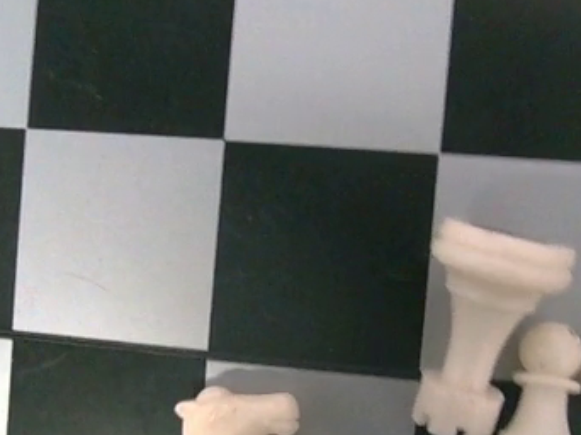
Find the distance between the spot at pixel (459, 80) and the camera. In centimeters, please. The distance between the lens and the spot at pixel (459, 80) is 9.8 cm.
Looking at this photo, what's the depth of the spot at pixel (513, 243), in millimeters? In this image, the depth of the spot at pixel (513, 243) is roughly 81 mm.
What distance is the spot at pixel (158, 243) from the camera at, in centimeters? The depth of the spot at pixel (158, 243) is 10.1 cm.
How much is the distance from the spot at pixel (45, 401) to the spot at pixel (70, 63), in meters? As the crow flies, the spot at pixel (45, 401) to the spot at pixel (70, 63) is 0.052 m.
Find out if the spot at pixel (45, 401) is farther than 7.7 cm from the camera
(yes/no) Yes
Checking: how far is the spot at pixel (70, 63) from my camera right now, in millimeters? In camera coordinates, the spot at pixel (70, 63) has a depth of 104 mm.
